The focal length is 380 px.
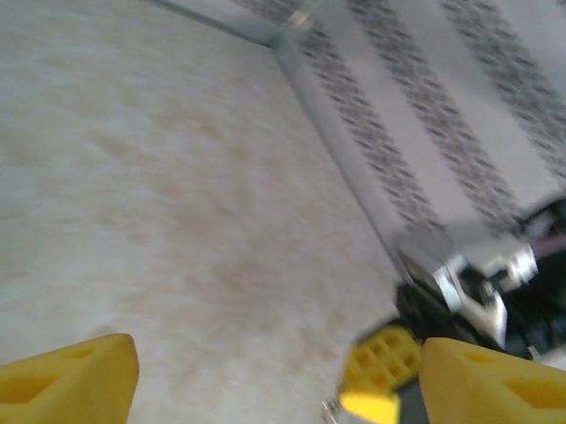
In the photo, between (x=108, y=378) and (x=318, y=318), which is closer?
(x=108, y=378)

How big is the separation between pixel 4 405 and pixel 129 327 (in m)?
0.26

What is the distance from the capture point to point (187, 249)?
0.38 metres

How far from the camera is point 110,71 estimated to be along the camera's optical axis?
42.3 centimetres

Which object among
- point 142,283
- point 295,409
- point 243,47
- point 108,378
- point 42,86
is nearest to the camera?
point 108,378

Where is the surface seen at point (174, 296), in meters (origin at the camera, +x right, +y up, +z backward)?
(-0.099, -0.077, -0.342)

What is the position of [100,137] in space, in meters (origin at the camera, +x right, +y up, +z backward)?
(-0.179, 0.073, -0.367)

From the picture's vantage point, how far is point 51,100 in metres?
0.35

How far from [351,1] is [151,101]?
1.786 ft

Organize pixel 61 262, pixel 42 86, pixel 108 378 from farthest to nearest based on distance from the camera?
pixel 42 86, pixel 61 262, pixel 108 378

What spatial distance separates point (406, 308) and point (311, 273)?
0.24 meters

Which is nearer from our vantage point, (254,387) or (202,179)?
(254,387)

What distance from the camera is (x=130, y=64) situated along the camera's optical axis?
0.46 m

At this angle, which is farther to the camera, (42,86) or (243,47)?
(243,47)

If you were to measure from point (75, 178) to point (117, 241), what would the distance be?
0.219ft

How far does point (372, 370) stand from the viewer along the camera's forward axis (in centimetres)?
24.8

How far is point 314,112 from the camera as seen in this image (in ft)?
2.85

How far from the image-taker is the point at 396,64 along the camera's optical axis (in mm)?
762

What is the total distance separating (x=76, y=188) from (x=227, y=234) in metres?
0.17

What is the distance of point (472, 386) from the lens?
0.07 metres

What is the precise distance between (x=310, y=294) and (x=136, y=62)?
36.8 cm

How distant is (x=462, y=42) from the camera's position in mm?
694

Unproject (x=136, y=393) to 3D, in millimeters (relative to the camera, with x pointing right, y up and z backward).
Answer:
(-109, -136, -276)
